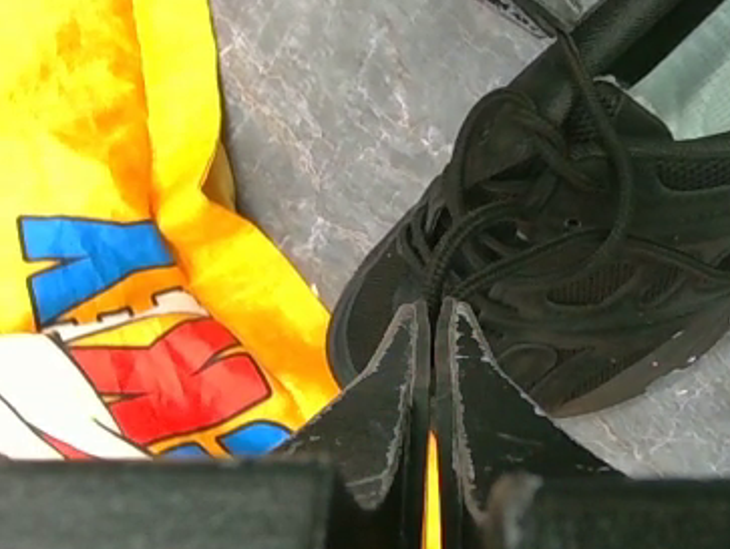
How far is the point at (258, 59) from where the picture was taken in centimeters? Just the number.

41.8

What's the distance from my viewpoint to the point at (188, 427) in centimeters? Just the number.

34.7

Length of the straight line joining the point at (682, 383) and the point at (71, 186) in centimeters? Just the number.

29.5

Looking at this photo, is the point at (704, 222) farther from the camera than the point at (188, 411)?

No.

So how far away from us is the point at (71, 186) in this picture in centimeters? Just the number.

39.7

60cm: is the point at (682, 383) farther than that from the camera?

No.

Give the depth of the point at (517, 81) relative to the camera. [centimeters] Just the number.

20.3

